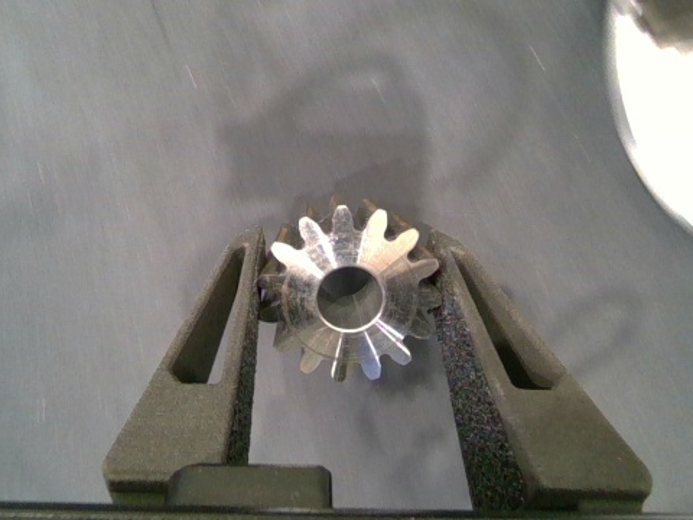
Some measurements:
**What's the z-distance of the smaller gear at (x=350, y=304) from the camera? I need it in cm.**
It's 11.3 centimetres away.

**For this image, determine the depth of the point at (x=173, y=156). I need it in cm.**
It's 14.0 centimetres away.

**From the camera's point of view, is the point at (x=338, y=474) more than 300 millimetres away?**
no

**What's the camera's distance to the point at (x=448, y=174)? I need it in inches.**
5.8 inches, roughly.

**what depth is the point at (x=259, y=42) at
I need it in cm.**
That's 13.4 centimetres.

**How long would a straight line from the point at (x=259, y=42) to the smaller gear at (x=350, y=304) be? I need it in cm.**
Around 8.1 centimetres.

